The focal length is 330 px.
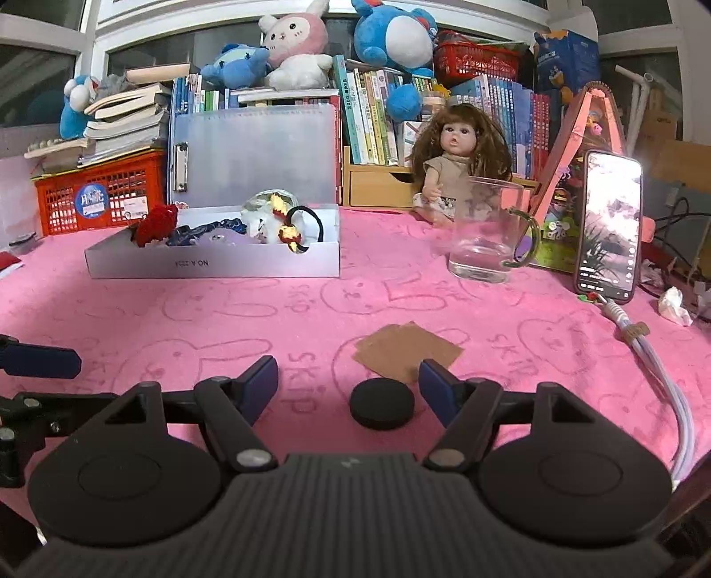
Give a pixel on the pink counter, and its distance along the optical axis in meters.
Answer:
(311, 311), 0.258 meters

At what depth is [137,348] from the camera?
19.7 cm

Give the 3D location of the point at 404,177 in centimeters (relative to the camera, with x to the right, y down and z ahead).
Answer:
(10.8, -21.3, 64.0)

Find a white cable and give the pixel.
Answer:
(658, 360)

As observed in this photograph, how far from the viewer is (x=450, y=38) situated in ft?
1.958

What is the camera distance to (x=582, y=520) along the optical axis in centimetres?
3.3

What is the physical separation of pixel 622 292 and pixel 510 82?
599 millimetres

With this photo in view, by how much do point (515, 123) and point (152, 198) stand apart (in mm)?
823

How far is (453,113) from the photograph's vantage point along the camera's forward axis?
53.3cm

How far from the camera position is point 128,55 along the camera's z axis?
0.646 meters

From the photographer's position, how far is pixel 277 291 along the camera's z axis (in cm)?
28.9

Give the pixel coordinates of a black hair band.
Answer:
[307, 222]

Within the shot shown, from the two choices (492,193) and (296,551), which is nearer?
(296,551)

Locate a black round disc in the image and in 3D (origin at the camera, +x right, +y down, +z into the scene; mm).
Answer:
(382, 403), at (16, 62, 160)

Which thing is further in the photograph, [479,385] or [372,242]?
[372,242]

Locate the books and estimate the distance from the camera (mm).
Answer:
[373,116], 654 mm

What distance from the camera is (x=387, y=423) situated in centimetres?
15.0

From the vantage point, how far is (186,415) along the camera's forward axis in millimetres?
78

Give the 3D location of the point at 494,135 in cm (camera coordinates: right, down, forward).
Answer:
(26.4, -27.1, 52.8)

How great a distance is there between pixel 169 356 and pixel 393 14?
2.529ft

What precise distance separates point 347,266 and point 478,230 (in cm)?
14.4

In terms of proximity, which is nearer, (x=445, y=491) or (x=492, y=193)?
(x=445, y=491)
